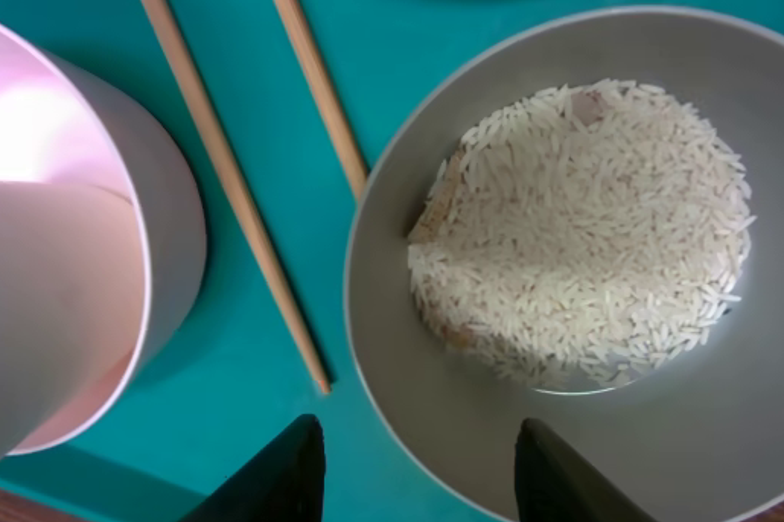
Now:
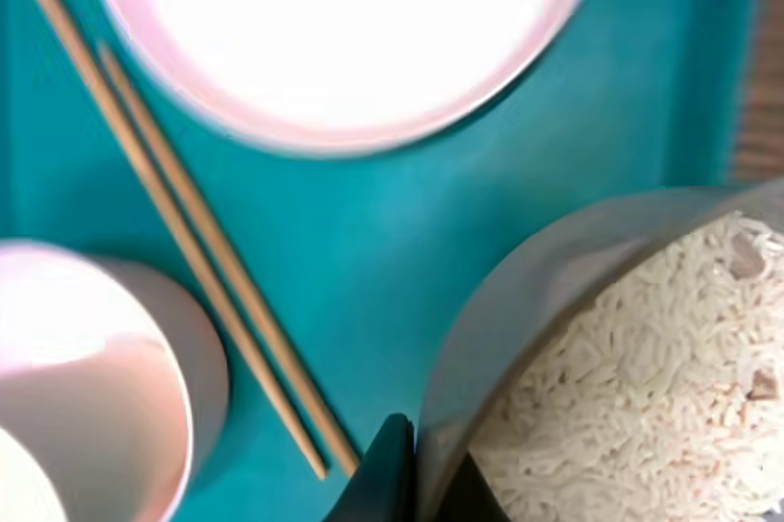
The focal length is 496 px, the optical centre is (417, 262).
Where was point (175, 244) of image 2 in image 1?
[170, 70]
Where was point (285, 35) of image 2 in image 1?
out of view
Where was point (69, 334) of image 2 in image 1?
[14, 160]
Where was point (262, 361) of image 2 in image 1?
[258, 242]
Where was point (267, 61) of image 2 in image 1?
out of view
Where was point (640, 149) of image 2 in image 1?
out of view
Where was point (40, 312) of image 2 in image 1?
out of view
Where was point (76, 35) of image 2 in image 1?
out of view
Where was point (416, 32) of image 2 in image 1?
out of view
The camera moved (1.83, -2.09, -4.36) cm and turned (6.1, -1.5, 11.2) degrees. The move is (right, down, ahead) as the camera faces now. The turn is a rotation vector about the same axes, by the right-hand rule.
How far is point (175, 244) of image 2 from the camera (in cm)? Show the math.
Same point in image 1: (170, 70)
Lens distortion: small
With the camera's turn undone = (170, 70) rotated by (-6.1, 1.5, -11.2) degrees = (167, 178)
Disparity in y = 178 - 244 = -66 px
Pixels from centre = 178 - 262 = -84 px
Depth = (focal length × move down - pixels from centre × move ahead) / disparity = (496 × (-2.09) - (-84) × (-4.36)) / (-66) = (-1036.64 - 366.24) / (-66) = -1402.88 / (-66) = 21.3 cm
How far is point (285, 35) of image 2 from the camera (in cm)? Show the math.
Same point in image 1: out of view, so can't triangulate
Estimated depth ≈ 18.6 cm
